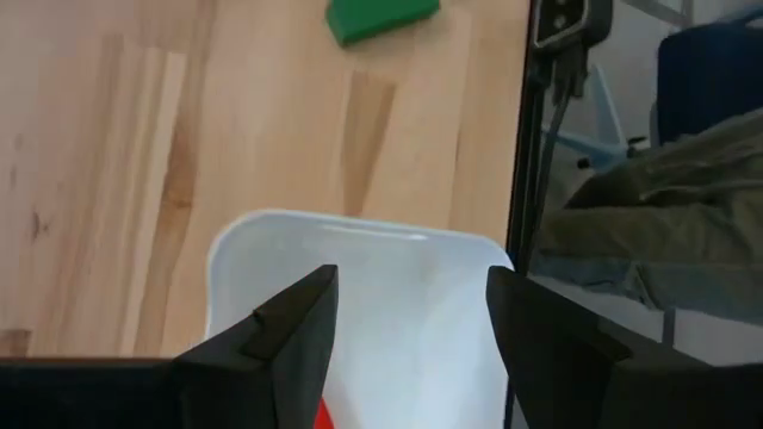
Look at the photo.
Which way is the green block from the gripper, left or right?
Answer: left
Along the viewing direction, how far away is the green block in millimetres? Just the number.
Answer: 236
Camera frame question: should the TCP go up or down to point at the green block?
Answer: up
